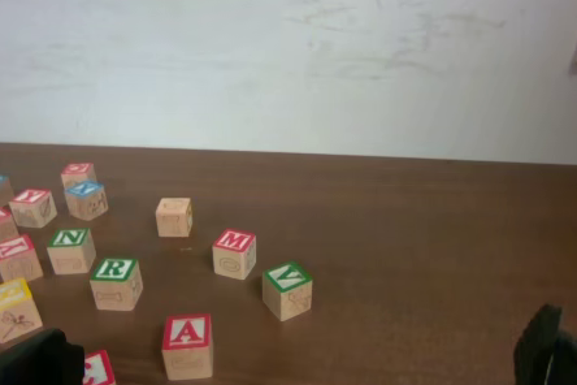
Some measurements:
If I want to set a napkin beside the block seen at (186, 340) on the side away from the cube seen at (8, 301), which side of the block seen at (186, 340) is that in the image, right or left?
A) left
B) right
B)
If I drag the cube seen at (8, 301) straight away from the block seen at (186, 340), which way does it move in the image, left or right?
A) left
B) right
A)
